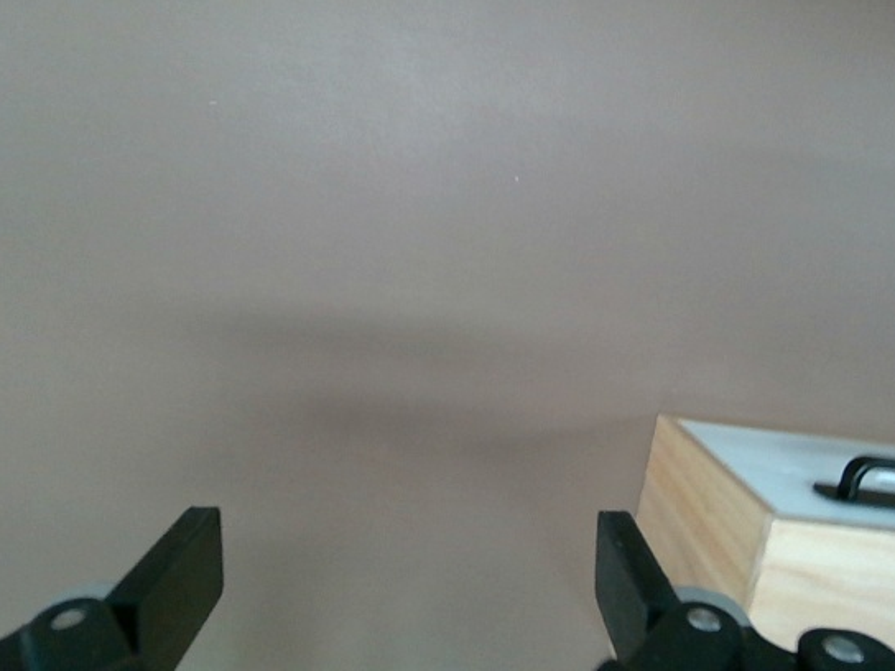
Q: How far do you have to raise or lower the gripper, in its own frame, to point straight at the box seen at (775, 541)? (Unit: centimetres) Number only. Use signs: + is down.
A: 13.5
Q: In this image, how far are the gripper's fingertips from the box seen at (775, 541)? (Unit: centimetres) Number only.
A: 36.6
